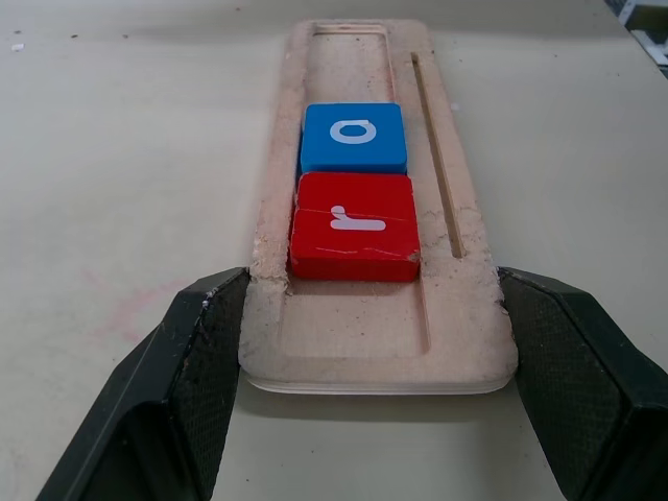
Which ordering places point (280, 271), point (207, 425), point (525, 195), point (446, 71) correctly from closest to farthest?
point (207, 425) < point (280, 271) < point (525, 195) < point (446, 71)

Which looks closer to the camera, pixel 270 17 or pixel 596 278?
pixel 596 278

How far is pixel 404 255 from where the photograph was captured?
9.6cm

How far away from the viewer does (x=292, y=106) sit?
141 millimetres

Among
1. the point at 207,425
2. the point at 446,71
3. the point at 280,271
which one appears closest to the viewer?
the point at 207,425

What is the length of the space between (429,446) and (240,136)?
112 millimetres

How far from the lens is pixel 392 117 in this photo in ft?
0.419

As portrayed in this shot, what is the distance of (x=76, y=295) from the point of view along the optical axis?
0.105 m

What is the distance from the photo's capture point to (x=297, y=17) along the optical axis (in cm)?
19.8

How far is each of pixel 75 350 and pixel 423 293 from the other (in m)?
0.083

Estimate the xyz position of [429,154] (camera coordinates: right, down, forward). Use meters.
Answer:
(0.031, -0.031, 0.128)

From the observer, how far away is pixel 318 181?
0.111 meters

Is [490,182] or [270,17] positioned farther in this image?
[270,17]

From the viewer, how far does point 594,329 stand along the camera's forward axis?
6.8 centimetres

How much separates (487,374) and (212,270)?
0.072m

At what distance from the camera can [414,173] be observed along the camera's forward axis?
12.3 cm

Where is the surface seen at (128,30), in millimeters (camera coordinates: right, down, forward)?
(-91, -101, 184)

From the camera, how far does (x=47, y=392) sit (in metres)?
0.090

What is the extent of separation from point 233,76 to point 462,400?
14.5 centimetres

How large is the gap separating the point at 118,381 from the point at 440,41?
0.194 m

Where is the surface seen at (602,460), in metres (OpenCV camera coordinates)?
(0.042, 0.032, 0.062)

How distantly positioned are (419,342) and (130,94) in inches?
5.54

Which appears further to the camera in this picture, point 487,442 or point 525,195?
point 525,195
